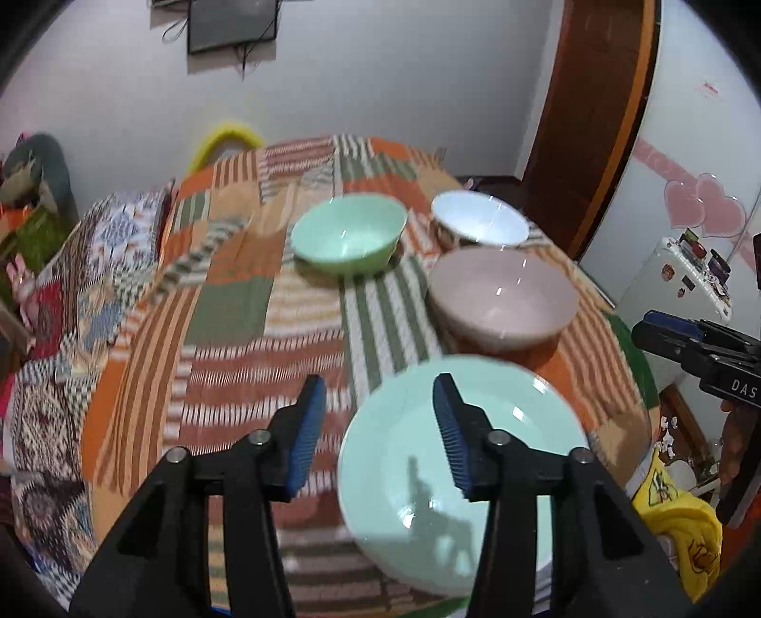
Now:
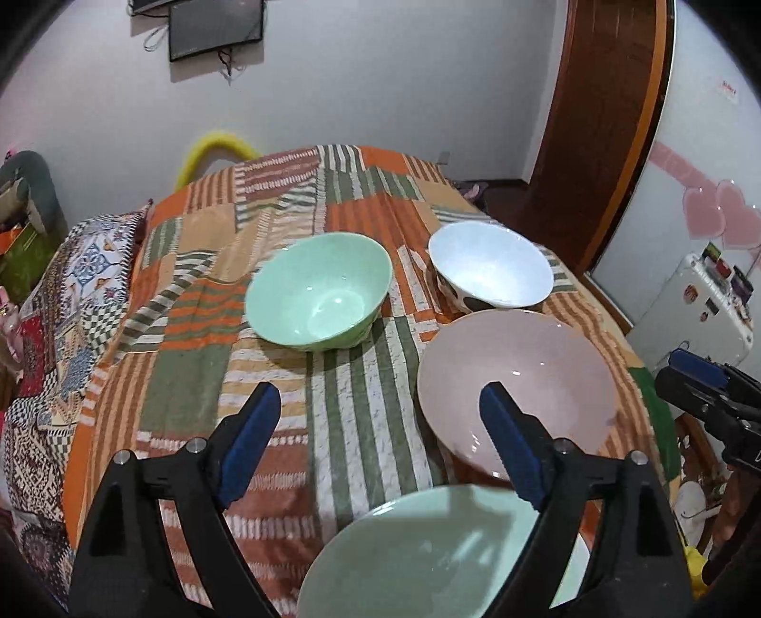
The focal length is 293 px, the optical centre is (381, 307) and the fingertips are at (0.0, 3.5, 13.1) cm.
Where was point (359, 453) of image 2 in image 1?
[385, 338]
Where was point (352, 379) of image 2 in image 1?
[377, 291]
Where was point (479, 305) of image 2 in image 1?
[471, 243]
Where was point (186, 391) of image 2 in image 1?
[233, 311]
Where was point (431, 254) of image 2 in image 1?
[434, 208]
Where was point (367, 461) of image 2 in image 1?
[392, 344]
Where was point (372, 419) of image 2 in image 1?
[394, 315]
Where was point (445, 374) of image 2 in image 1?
[448, 288]
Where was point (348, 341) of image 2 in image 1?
[374, 266]
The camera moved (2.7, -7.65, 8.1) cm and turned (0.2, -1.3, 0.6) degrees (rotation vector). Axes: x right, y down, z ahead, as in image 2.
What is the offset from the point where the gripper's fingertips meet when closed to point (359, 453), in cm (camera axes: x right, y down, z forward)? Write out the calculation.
Match in image 1: (385, 338)
Lens distortion: too large to triangulate
Depth ≈ 19.4 cm
Right of the camera ≈ -1.6 cm
Down from the camera ≈ 10.7 cm
From the fingertips = (right, down, depth) - fingertips = (-1.6, 10.7, 19.4) - (0.0, 3.5, 13.1) = (-1.6, 7.2, 6.3) cm
Between the fingers? no
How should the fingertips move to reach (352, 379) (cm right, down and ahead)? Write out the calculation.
Match in image 1: (377, 291)
Lens distortion: small
Without the rotation = (377, 291) rotated by (-0.2, 1.3, -0.6) degrees = (383, 292)
Parallax in y = 292 - 379 = -87 px
Pixels from centre = 292 - 307 = -15 px
Depth = (focal length · move down - pixels from centre · move ahead) / parallax = (293 · (-7.65) - (-15) · 8.1) / (-87) = (-2241.45 - (-121.5)) / (-87) = -2119.95 / (-87) = 24.4 cm
Right of the camera = (x - centre x) · depth / focal length = (352 - 381) · 24.4 / 293 = -2.4 cm
Down from the camera = (y - centre y) · depth / focal length = (379 - 307) · 24.4 / 293 = 6.0 cm
From the fingertips = (right, down, depth) - fingertips = (-2.4, 6.0, 24.4) - (0.0, 3.5, 13.1) = (-2.4, 2.5, 11.3) cm
Between the fingers? no
